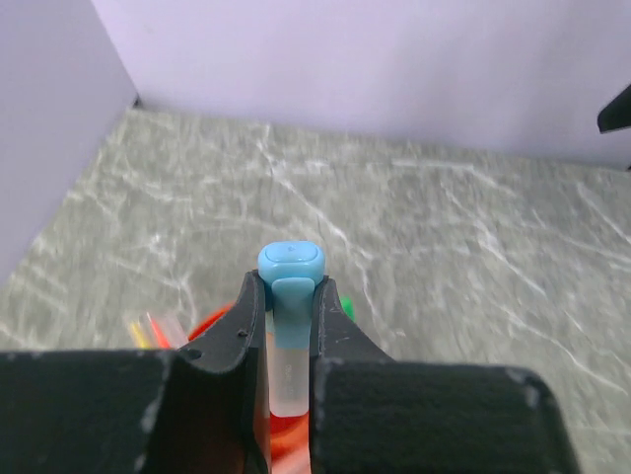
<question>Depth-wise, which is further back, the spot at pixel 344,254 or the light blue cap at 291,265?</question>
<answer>The spot at pixel 344,254</answer>
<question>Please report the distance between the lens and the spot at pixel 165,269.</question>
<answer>42.1 cm</answer>
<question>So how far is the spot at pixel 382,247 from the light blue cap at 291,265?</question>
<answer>30.8 cm</answer>
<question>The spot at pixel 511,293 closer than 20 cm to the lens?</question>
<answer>No</answer>
